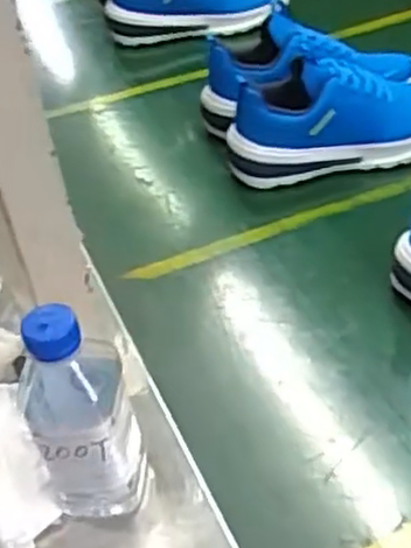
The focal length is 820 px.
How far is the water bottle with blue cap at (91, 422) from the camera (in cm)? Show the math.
Opposite edges: (49, 303), (108, 517)
Actual size ≈ 14.1 cm
Size in pixels = √((108 - 49)² + (517 - 303)²) = 222 px
Distance = focal length × actual size / size in pixels = 820 × 14.1 / 222 = 52.1 cm
